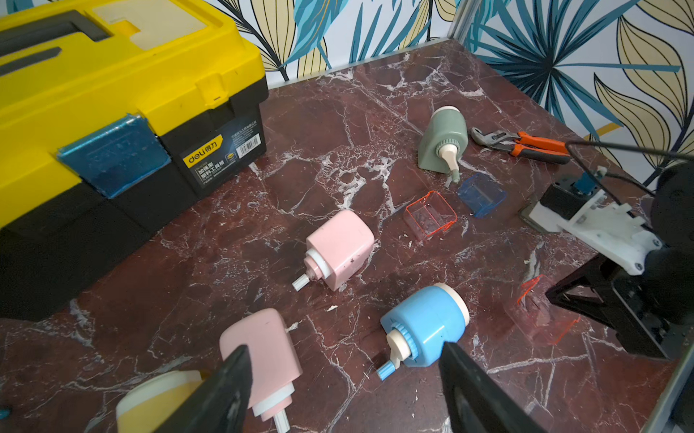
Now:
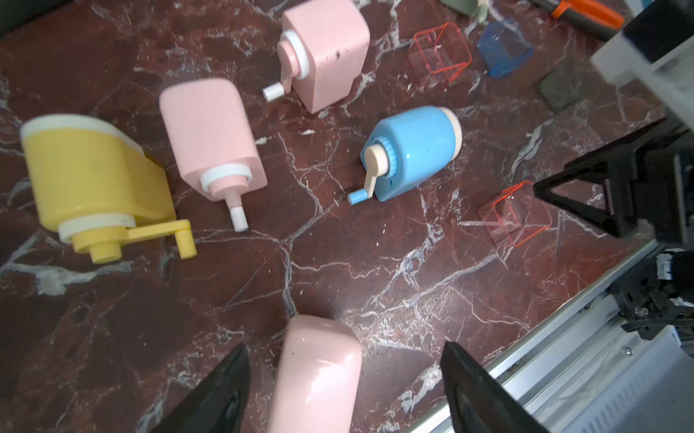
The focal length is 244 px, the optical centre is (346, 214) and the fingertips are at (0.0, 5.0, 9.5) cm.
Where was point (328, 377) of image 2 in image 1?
out of view
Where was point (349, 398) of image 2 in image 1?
out of view
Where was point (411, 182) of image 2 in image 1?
[434, 361]
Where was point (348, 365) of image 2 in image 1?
out of view
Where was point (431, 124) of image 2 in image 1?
[439, 306]
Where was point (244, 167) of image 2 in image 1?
[289, 386]
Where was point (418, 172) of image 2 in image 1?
[437, 354]
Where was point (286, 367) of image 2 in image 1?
out of view
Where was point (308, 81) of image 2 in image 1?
[330, 278]
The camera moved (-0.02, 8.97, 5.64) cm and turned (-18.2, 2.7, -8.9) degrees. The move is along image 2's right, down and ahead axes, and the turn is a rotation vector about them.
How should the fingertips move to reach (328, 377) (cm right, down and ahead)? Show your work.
Match in image 1: out of view, so can't triangulate
Depth by eye ≈ 15.6 cm
Right of the camera ≈ -1.2 cm
Down from the camera ≈ 9.8 cm
Offset = (right, down, depth) - fingertips = (-1.2, 9.8, 15.6) - (0.0, 5.0, 9.5) = (-1.2, 4.8, 6.1) cm
Would the fingertips close on that exact spot? no
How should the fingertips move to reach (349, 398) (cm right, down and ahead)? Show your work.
Match in image 1: out of view, so can't triangulate
Depth by eye ≈ 15.8 cm
Right of the camera ≈ 0.2 cm
Down from the camera ≈ 11.2 cm
Offset = (right, down, depth) - fingertips = (0.2, 11.2, 15.8) - (0.0, 5.0, 9.5) = (0.2, 6.2, 6.3) cm
Would the fingertips close on that exact spot? no
